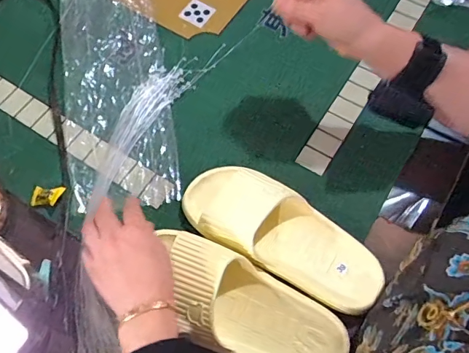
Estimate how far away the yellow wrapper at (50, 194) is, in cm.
52.7
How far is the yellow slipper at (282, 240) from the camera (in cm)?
49.0
